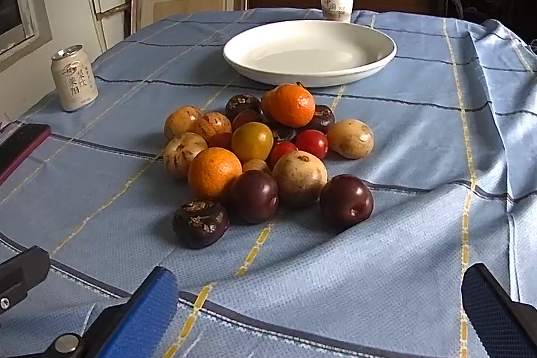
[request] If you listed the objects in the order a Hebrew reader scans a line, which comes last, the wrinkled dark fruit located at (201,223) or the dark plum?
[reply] The wrinkled dark fruit.
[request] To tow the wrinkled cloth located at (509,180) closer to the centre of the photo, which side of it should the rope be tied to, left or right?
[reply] Left.
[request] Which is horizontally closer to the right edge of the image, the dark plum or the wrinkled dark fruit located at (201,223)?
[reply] The dark plum.
